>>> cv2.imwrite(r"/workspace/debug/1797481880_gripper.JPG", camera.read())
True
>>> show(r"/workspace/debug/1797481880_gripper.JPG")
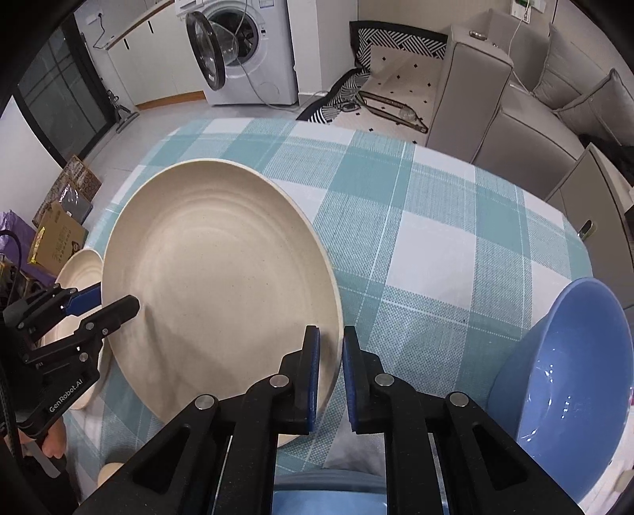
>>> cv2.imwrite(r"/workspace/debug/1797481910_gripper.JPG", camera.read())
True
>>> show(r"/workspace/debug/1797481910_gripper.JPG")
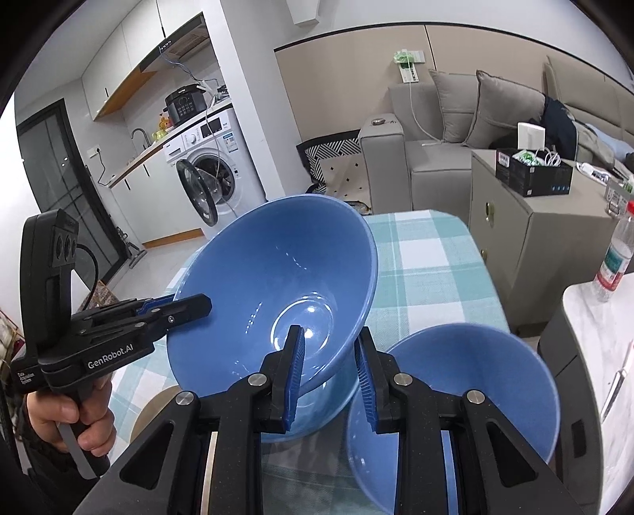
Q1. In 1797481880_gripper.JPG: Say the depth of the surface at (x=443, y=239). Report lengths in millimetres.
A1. About 199mm.

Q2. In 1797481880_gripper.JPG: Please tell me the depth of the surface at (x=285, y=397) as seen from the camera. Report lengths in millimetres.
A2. About 74mm.

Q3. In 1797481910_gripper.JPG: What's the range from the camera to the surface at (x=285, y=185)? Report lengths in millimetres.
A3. About 1392mm.

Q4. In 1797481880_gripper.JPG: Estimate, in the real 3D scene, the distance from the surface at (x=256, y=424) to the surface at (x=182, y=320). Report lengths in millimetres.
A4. About 123mm.

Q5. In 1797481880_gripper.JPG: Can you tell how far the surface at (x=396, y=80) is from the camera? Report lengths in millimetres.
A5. About 1087mm.

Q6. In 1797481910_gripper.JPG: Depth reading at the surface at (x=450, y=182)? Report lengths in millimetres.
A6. About 872mm.

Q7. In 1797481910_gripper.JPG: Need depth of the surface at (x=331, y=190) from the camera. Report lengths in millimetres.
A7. About 1797mm.

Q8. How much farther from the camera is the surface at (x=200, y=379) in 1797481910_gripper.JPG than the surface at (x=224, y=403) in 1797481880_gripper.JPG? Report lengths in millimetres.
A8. 71mm.

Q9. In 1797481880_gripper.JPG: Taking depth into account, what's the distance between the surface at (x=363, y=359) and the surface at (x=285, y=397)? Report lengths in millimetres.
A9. About 34mm.

